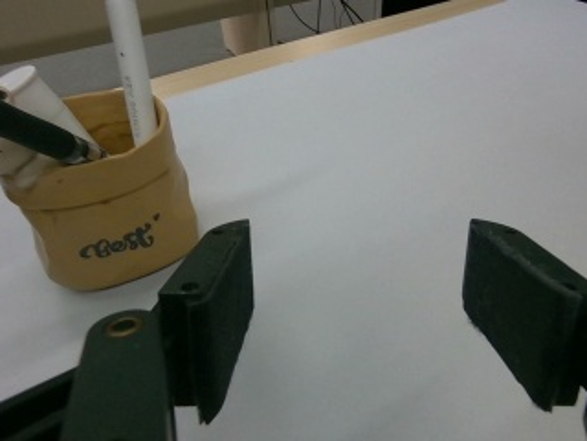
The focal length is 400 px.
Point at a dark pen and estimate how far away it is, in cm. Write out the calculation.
Position in the image: (17, 122)
Edges: (9, 138), (22, 110)
Apparent size = sqrt((22 - 9)**2 + (138 - 110)**2) = 31 px
Actual size ~ 1.0 cm
Distance from the camera = focal length * actual size / apparent size = 400 * 1.0 / 31 = 12.9 cm
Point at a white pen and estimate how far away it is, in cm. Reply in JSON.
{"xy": [129, 63], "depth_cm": 18.2}
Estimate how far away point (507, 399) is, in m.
0.170
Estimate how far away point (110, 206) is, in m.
0.177
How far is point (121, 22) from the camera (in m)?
0.176
